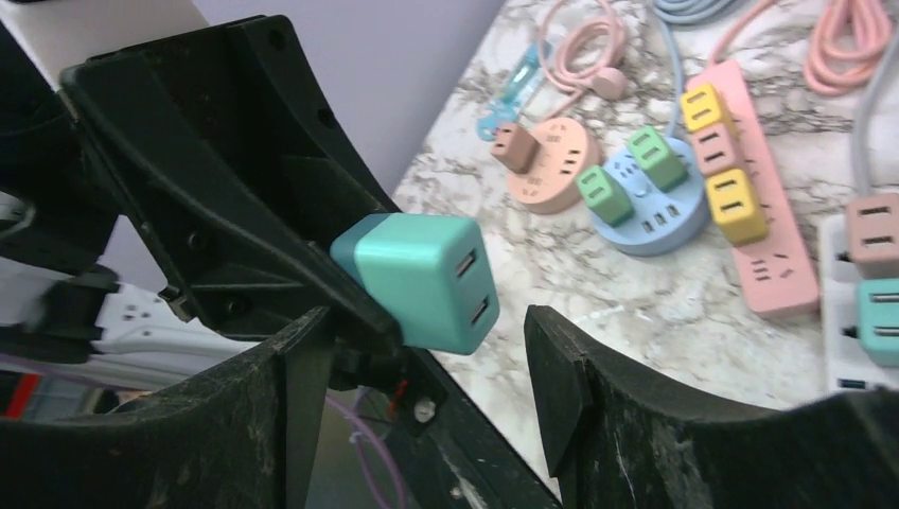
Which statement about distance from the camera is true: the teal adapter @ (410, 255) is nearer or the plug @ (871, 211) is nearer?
the teal adapter is nearer

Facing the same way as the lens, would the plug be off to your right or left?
right

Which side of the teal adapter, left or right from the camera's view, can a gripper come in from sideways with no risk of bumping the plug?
left

